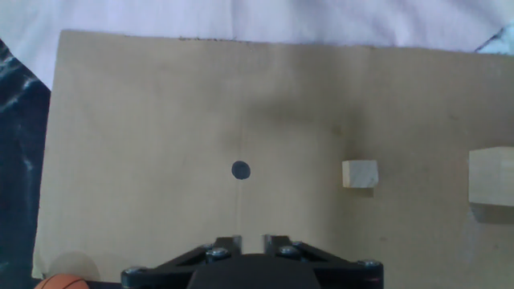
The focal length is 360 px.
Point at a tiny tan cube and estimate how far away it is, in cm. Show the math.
Position in the image: (359, 173)
Endpoints: (342, 174), (377, 174)
Size in pixels = 377 − 342 = 35 px
Physical size ≈ 3.8 cm
Depth = focal length × physical size ÷ size in pixels = 360 × 3.8 ÷ 35 = 39.1 cm
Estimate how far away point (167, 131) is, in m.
0.431
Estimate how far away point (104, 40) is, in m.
0.442
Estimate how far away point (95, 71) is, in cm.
43.8
